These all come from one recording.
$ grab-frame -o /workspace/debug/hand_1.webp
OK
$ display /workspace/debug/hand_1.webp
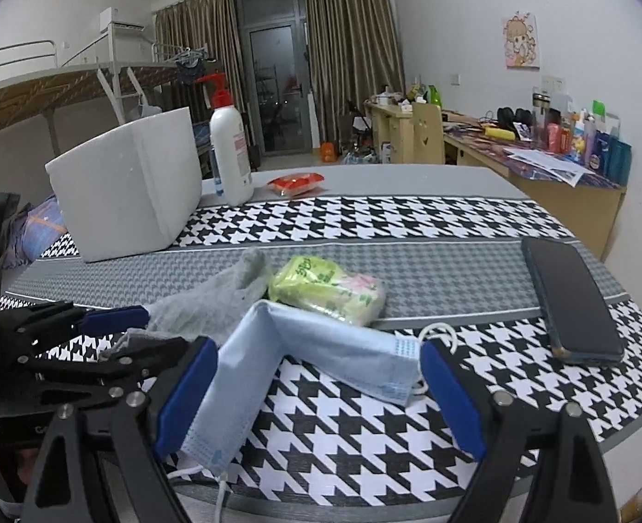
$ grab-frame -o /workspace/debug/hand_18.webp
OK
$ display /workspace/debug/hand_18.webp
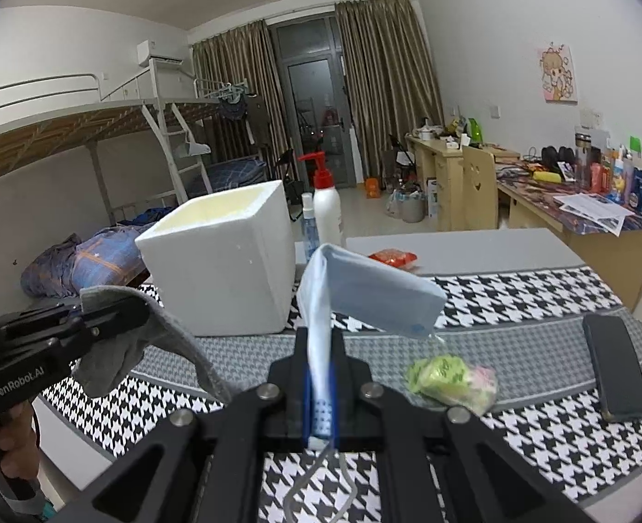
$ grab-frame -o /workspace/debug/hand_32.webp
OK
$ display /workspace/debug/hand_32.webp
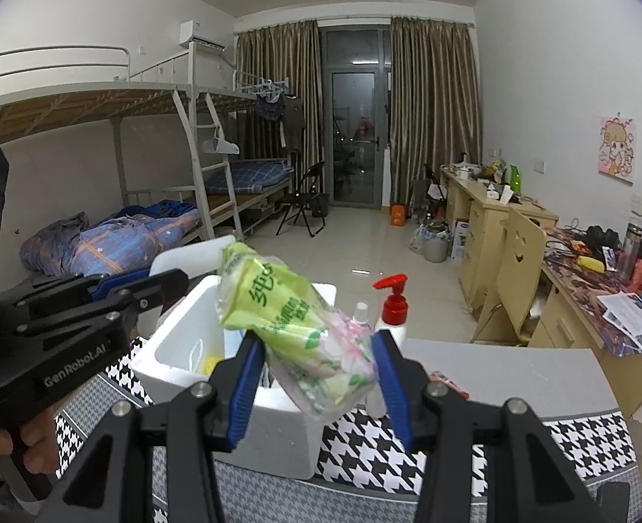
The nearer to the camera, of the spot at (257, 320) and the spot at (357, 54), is the spot at (257, 320).
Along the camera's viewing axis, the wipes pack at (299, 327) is 3.9 in out.
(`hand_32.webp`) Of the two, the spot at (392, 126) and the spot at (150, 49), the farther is the spot at (392, 126).
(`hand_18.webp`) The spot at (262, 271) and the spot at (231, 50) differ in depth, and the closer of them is the spot at (262, 271).
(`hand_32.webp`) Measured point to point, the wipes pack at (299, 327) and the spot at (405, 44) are 154.4 in apart.
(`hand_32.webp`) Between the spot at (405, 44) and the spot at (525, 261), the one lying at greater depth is the spot at (405, 44).
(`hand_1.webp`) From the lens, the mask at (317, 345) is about 5.7 in away.
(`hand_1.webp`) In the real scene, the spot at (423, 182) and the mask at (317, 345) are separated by 14.1 in, point to point.
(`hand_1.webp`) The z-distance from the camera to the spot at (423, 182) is 16.4 in.
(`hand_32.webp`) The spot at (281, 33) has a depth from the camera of 115.6 in.
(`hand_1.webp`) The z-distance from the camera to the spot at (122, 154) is 9.2 in.
